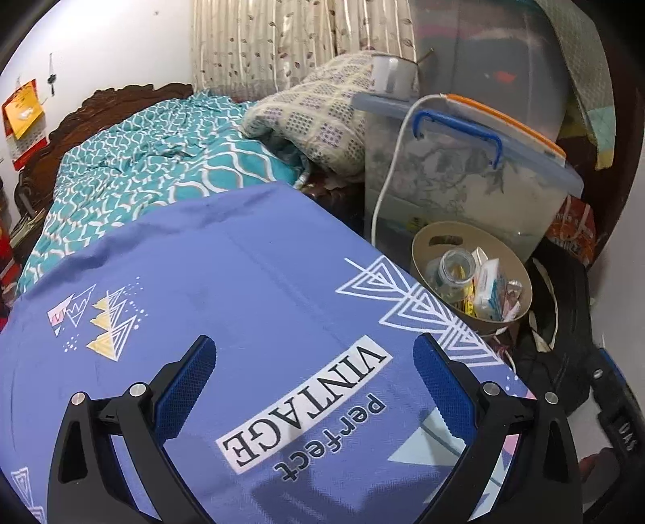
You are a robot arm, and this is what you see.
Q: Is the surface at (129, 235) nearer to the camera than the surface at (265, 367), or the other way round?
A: The surface at (265, 367).
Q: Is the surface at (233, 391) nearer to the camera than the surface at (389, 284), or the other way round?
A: The surface at (233, 391).
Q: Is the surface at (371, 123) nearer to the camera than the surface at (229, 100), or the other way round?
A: The surface at (371, 123).
